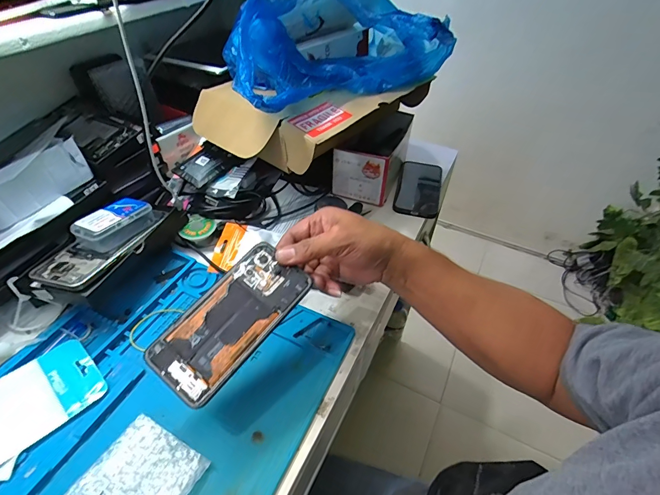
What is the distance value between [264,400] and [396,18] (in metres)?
0.48

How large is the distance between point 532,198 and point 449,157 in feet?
2.76

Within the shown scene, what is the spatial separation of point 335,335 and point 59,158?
0.42 m

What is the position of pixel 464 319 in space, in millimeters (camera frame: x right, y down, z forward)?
(144, 77, 397)

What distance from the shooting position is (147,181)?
0.58m

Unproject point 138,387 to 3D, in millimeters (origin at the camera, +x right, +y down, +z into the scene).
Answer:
(-201, 147, 389)

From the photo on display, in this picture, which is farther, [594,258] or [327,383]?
[594,258]

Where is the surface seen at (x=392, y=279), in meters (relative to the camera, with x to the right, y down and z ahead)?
(0.068, 0.034, 0.401)

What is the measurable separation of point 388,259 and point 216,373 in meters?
0.20

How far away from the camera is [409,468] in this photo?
3.661ft

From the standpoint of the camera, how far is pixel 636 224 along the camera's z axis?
4.237 feet

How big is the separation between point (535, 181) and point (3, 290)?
151.7 centimetres

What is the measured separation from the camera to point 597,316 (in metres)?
1.38

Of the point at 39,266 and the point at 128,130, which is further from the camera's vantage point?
the point at 128,130

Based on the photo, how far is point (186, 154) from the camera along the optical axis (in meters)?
0.65

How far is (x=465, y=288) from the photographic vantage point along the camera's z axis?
390mm

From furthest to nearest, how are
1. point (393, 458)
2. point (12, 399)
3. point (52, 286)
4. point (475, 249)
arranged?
point (475, 249) > point (393, 458) > point (52, 286) > point (12, 399)

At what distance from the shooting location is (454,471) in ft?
1.66

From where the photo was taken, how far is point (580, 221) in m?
1.46

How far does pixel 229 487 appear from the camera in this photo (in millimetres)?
334

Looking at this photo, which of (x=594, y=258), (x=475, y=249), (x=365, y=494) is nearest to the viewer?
(x=365, y=494)

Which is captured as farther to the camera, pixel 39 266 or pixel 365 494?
pixel 365 494

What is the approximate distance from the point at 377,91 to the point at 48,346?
0.52 meters
